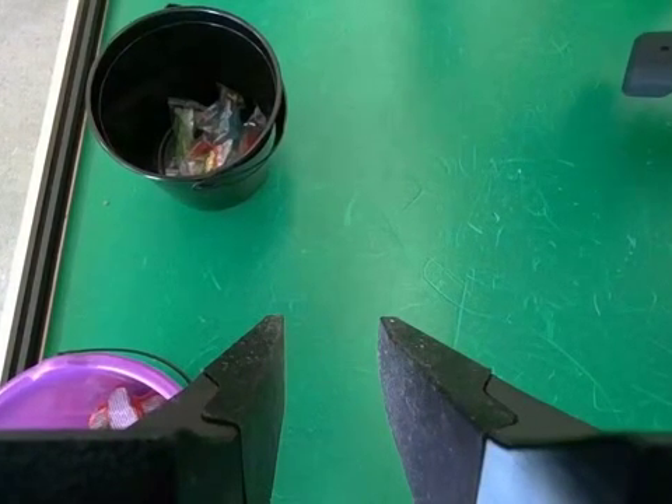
To center the purple bowl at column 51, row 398 on the tool axis, the gripper moves 16.9 centimeters left and 13.3 centimeters down.
The estimated depth of the purple bowl from the camera is 29.5 centimeters.
